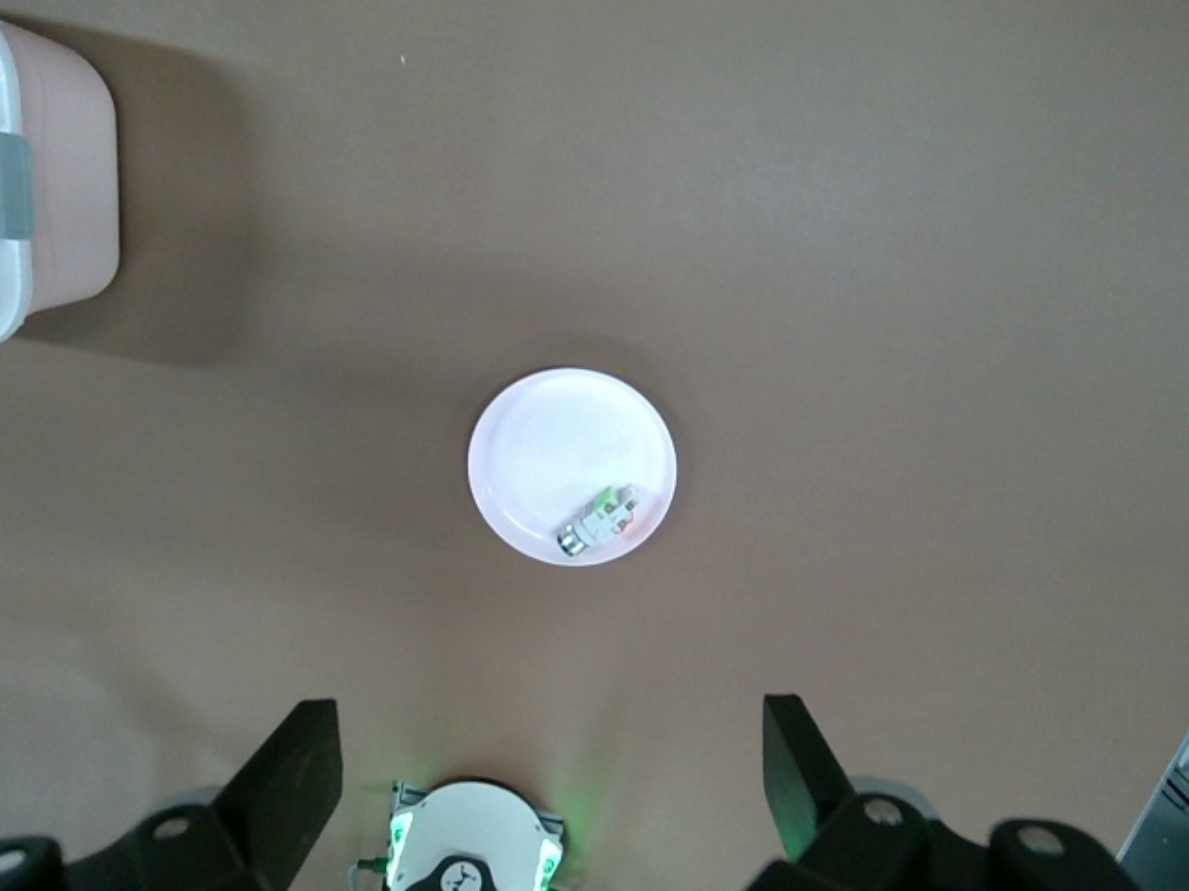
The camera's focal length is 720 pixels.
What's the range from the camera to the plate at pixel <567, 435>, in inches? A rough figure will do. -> 25 in
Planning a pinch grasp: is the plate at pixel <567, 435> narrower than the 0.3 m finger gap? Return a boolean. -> true
